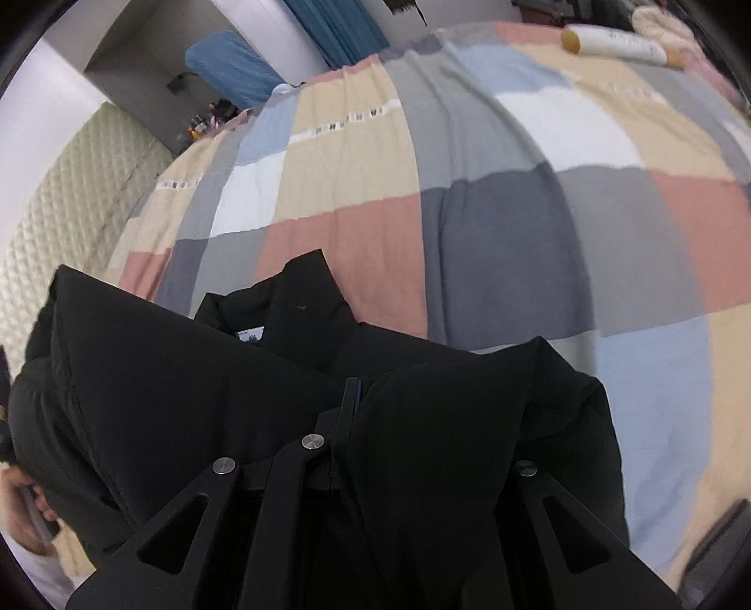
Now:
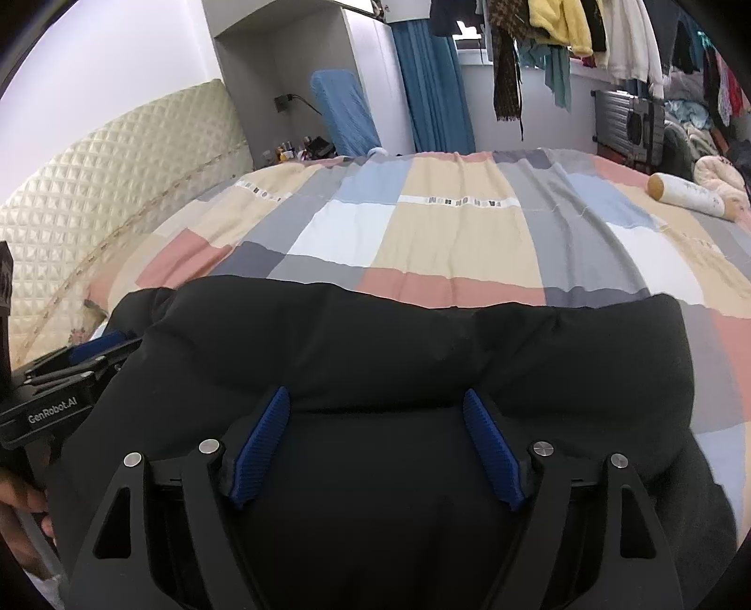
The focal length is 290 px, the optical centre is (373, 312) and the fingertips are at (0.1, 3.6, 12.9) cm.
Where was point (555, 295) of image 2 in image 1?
[434, 197]
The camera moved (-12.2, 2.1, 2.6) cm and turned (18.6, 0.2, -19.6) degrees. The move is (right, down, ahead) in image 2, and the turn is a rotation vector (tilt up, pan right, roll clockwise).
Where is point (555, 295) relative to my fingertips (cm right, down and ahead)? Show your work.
Match in image 1: (434, 197)
Lens distortion: too large to triangulate
Depth ≈ 28.4 cm
Right of the camera ≈ 21.0 cm
Down from the camera ≈ -2.0 cm
From the fingertips = (right, down, depth) - fingertips = (21.0, -2.0, 28.4) - (0.1, 3.6, 12.9) = (20.9, -5.6, 15.5) cm
Between the fingers? no
